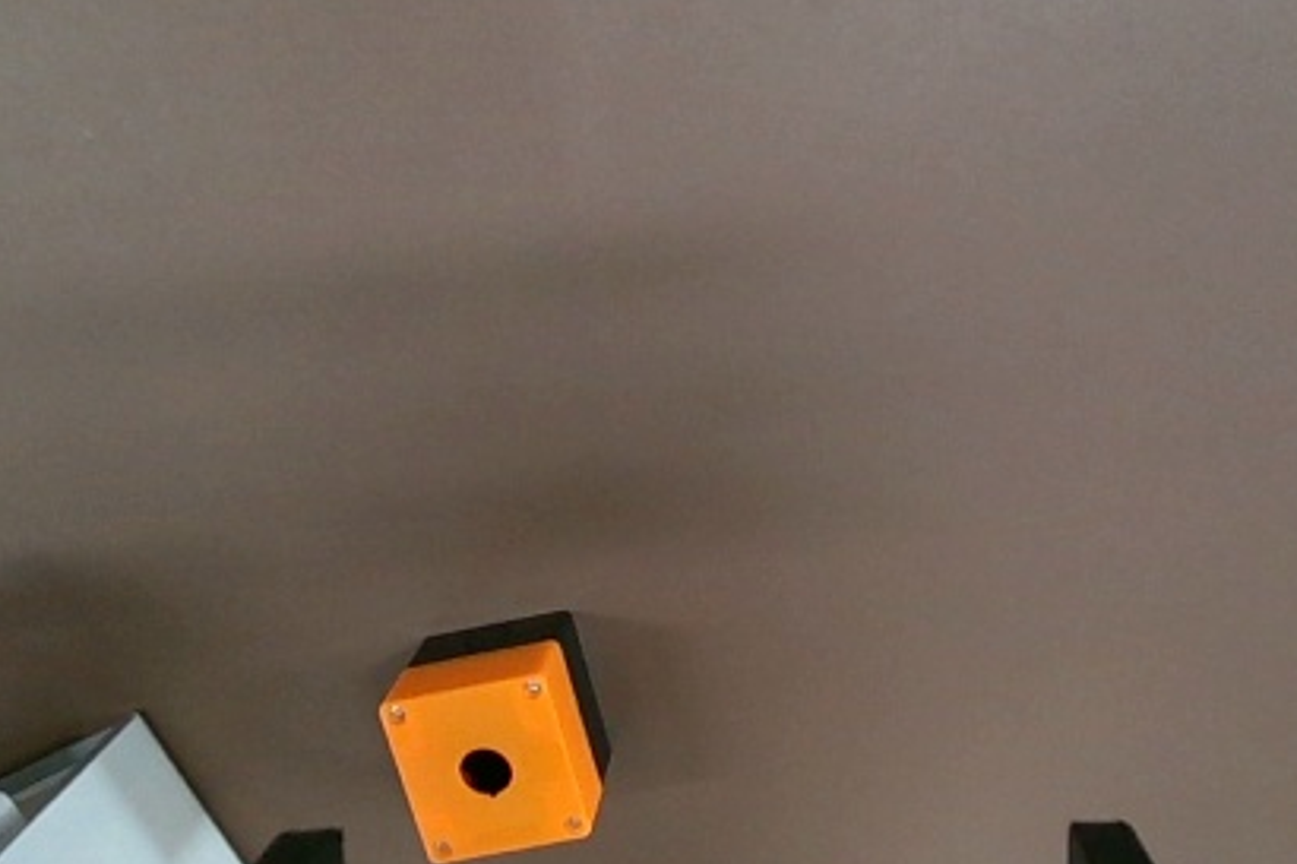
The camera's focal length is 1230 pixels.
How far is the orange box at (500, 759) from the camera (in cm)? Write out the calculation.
Real size ≈ 9.5 cm
Edges: (475, 631), (519, 848)
Size in pixels = sqrt((519 - 475)^2 + (848 - 631)^2) = 221 px
Depth = focal length * real size / size in pixels = 1230 * 9.5 / 221 = 52.9 cm
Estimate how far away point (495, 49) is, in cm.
49.5
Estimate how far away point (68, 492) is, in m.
0.547
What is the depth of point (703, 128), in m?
0.502
